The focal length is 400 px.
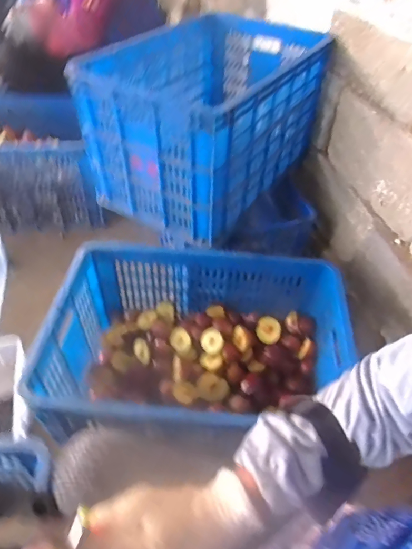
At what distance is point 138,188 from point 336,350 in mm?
521

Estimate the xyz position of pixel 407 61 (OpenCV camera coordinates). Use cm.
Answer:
(36.8, -38.9, 72.2)

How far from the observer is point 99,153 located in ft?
2.839

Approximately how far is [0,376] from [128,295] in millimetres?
370

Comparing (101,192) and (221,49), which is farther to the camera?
(221,49)

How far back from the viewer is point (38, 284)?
1.149 meters

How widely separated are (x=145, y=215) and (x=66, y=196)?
1.567ft

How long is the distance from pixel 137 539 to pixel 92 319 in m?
0.629

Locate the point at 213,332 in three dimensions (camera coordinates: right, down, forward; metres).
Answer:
(0.016, 0.124, 0.848)

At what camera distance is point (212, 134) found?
664mm

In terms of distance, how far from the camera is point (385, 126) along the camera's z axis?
797mm

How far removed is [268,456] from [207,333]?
525 mm

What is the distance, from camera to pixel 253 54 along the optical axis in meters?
1.068

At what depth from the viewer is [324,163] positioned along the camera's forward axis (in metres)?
1.053

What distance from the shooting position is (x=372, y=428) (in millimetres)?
342

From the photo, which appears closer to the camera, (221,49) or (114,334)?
(114,334)

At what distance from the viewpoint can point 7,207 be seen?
1.240m

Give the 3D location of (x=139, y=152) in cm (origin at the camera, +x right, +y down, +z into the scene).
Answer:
(-13.6, -25.0, 80.6)

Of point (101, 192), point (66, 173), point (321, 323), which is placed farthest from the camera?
point (66, 173)

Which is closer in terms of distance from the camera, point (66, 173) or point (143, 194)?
point (143, 194)

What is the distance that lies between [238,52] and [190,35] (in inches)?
5.52

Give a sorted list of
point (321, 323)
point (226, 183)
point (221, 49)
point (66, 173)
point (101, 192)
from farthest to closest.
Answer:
point (66, 173), point (221, 49), point (101, 192), point (321, 323), point (226, 183)

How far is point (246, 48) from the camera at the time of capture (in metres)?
1.066
